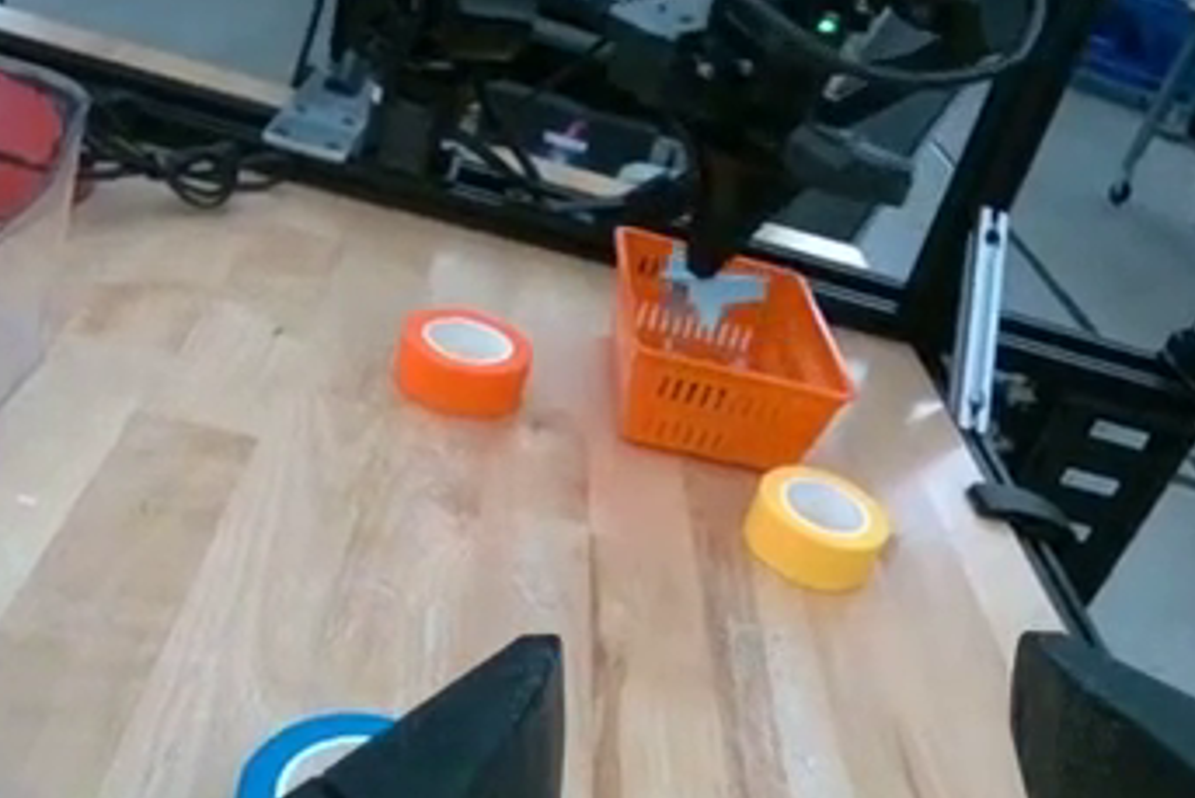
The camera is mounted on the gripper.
With left and right reversed by mistake, which of the orange-red tape roll seen at [468, 357] or the yellow tape seen at [816, 531] would be picked as 'the one on the left'?
a: the yellow tape
b: the orange-red tape roll
a: the yellow tape

After a vertical flip (top swapped with bottom), which half of the image would the yellow tape seen at [816, 531] be in, right or left?
a: right
b: left
a: right

After applying np.flipud to the image, which would appear higher, the orange-red tape roll seen at [468, 357] or the yellow tape seen at [816, 531]?
a: the orange-red tape roll
b: the yellow tape
b: the yellow tape

